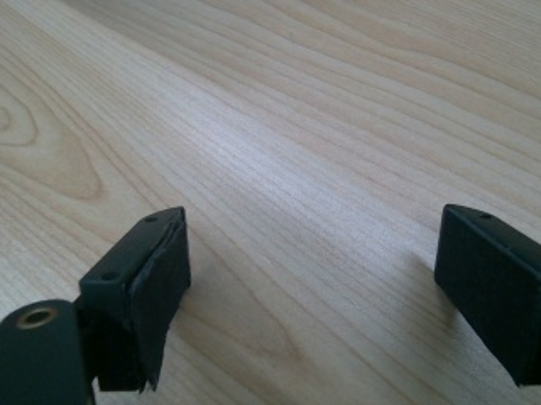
How far away does pixel <68, 161> sit from the point where this was shot? Answer in a sentence.
=> The camera's distance to pixel <68, 161> comes out to 12.8 centimetres.
Would pixel <2, 39> be farther from the viewpoint than pixel <340, 257>?
=> yes
Compare pixel <122, 39> with pixel <7, 171>: which one is closer to the camera? Answer in a sentence.
=> From the camera's viewpoint, the closer of pixel <122, 39> and pixel <7, 171> is pixel <7, 171>.
In this picture, how far from the camera is pixel <215, 97>? Answer in a sentence.
=> Seen from the camera, pixel <215, 97> lies at a depth of 14.1 centimetres.
Tell me the distance from the camera to pixel <147, 178>. Answer in a sentence.
=> Seen from the camera, pixel <147, 178> lies at a depth of 12.4 centimetres.
